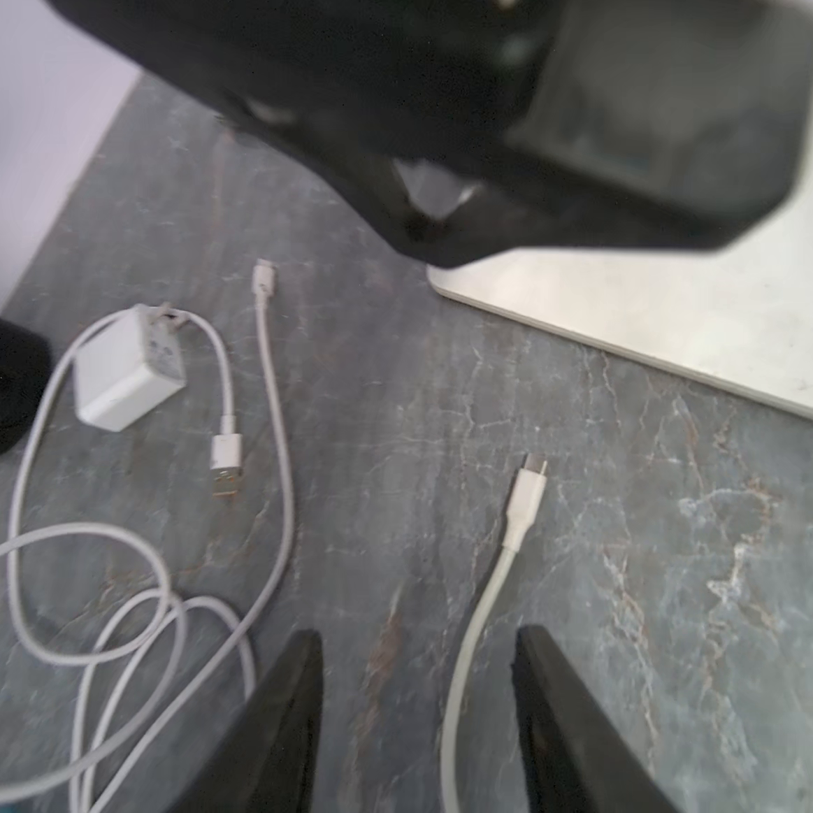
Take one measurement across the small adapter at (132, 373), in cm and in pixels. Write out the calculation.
Physical size ≈ 5.2 cm
Edge pixels: (102, 329), (155, 406)
Apparent size = √((155 - 102)² + (406 - 329)²) = 93 px
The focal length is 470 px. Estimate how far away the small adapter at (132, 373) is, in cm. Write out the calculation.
Depth = focal length · physical size / apparent size = 470 · 5.2 / 93 = 26.3 cm
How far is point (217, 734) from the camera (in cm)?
7.2
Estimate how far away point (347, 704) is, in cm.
18.7
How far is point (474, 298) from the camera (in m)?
0.208
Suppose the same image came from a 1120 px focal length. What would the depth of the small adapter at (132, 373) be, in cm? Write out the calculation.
Depth = focal length · physical size / apparent size = 1120 · 5.2 / 93 = 62.6 cm
